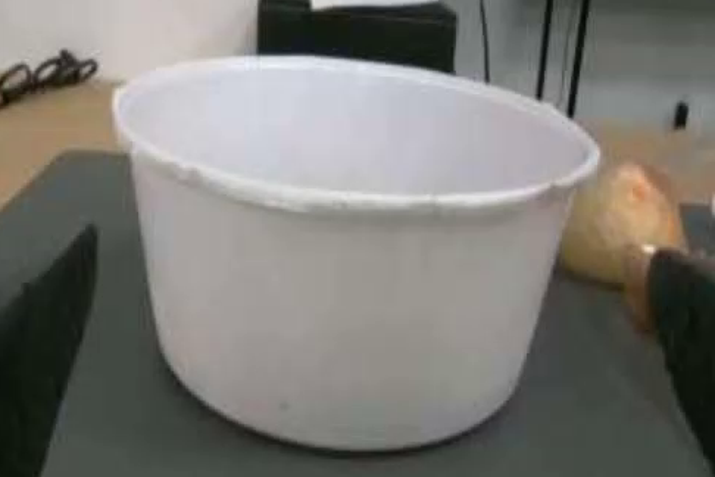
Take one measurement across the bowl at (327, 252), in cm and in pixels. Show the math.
Actual size ≈ 16.7 cm
Edge pixels: (139, 224), (548, 285)
Size in pixels = √((548 − 139)² + (285 − 224)²) = 414 px
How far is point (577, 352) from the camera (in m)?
0.361
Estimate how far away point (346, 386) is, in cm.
26.5
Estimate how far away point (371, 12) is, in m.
0.656
